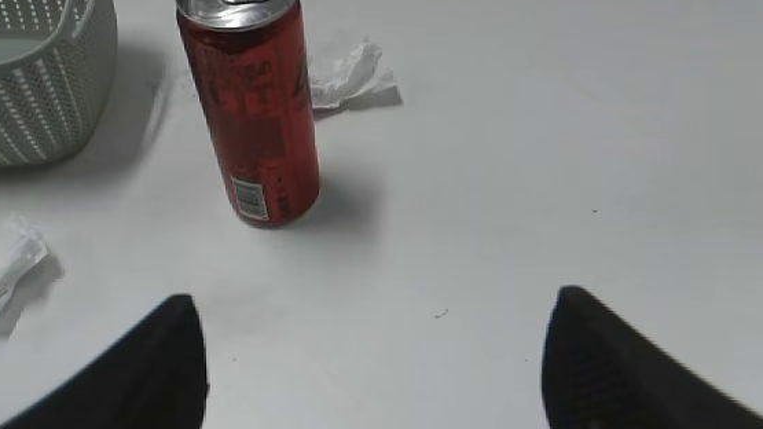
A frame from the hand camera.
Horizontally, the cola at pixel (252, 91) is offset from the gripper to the left.
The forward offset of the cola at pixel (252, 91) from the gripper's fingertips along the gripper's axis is 20.9 centimetres.
